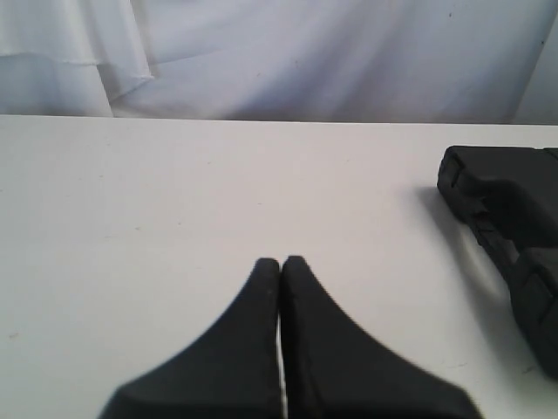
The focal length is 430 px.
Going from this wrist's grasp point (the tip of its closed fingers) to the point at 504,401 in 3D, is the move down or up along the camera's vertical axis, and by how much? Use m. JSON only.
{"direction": "down", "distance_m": 0.110}

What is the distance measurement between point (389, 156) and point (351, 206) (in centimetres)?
14.0

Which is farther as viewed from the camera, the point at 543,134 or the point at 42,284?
the point at 543,134

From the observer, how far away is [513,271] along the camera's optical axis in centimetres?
33.5

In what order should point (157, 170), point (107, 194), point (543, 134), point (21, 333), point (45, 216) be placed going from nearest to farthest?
1. point (21, 333)
2. point (45, 216)
3. point (107, 194)
4. point (157, 170)
5. point (543, 134)

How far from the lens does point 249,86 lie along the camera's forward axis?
828 millimetres

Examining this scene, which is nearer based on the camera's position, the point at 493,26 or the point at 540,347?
the point at 540,347

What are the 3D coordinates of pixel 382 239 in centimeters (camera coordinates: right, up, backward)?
(10.6, -5.0, -43.6)

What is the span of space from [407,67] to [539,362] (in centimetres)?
63.4

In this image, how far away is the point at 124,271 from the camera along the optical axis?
0.393 metres

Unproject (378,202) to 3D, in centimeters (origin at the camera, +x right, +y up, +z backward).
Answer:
(11.6, -1.5, -49.3)

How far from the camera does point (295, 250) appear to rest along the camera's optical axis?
1.378 feet

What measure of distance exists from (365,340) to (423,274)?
34.3 centimetres

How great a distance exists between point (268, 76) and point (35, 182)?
0.453 m

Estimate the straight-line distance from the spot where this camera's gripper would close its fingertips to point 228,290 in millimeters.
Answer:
265

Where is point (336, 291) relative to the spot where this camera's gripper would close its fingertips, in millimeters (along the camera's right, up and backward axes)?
(49, -56, -256)

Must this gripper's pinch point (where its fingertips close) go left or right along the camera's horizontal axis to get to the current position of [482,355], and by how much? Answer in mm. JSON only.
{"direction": "right", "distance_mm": 150}

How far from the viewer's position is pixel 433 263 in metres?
0.406

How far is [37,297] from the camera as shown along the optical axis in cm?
36.8

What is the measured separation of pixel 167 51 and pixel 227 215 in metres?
0.459

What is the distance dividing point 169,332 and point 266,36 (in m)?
0.594

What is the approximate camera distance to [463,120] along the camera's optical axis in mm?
890

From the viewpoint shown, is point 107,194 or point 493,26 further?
point 493,26

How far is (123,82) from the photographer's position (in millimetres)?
823

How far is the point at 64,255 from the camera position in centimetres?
41.2

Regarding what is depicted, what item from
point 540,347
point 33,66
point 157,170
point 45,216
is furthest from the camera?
point 33,66

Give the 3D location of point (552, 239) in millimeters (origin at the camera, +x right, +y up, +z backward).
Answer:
(225, -41, -355)
